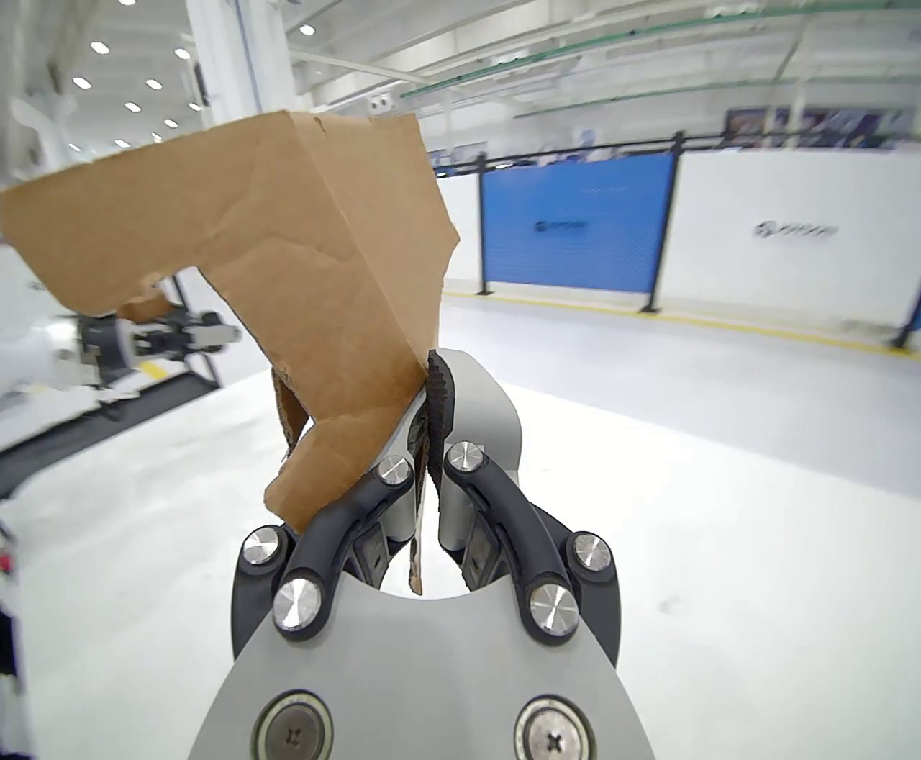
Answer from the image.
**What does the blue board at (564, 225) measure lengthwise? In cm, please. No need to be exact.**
135 cm

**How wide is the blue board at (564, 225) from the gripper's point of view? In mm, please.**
881 mm

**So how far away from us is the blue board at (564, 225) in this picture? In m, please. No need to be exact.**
2.61 m

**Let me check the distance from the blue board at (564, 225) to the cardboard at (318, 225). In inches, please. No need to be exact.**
113 in

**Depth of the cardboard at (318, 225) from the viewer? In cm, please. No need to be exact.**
9 cm

